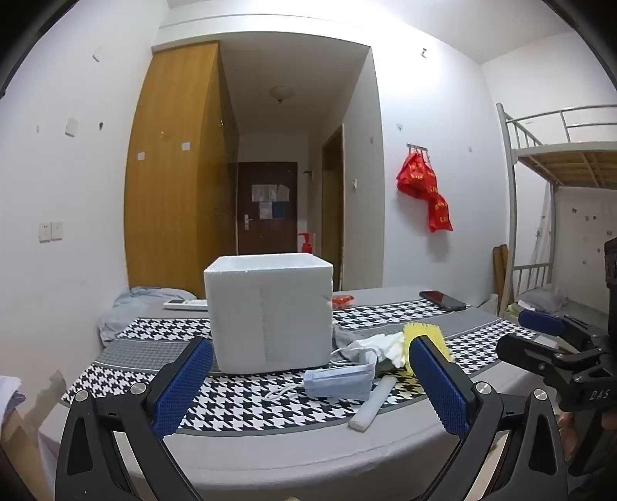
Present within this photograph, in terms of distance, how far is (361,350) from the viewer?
0.318 m

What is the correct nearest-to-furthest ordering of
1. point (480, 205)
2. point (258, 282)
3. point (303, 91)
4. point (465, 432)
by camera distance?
point (465, 432) → point (258, 282) → point (480, 205) → point (303, 91)

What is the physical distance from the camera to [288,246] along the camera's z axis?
4.027 meters

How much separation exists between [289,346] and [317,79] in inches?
102.19

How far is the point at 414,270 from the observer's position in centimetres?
163.5

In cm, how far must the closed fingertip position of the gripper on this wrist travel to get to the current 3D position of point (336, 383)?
16.7

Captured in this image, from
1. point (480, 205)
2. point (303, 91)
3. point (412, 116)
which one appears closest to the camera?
point (412, 116)

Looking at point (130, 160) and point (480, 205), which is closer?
point (130, 160)

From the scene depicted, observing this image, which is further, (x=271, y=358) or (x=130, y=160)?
(x=130, y=160)

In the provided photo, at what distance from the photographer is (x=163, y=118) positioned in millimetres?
1171

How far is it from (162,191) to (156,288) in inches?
25.59

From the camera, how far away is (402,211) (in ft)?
5.032

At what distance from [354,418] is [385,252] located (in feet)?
4.728

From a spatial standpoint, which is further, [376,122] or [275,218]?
[275,218]

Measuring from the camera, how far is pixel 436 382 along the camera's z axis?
0.079 m

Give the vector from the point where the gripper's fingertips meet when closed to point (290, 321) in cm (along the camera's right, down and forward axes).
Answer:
(-2.6, 3.9, 18.9)

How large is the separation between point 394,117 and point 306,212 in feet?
8.736

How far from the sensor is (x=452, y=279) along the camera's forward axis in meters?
1.737

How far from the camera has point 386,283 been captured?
5.266 ft

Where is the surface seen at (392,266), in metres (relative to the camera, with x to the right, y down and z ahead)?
(0.572, -0.015, 1.589)

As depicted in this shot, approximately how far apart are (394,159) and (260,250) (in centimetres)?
289.5

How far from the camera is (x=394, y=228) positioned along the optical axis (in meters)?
1.543

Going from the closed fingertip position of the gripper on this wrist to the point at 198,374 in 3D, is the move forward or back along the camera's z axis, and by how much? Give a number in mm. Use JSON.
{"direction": "back", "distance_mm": 40}

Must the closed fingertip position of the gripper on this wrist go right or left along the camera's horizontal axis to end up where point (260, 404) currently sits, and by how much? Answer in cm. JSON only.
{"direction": "left", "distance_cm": 6.1}

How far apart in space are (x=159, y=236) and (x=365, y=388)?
1.559 m

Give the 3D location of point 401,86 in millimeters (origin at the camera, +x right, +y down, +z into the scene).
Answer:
(720, -1438, 1360)

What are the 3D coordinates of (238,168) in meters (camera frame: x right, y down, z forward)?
(-1.198, -1.680, 3.612)
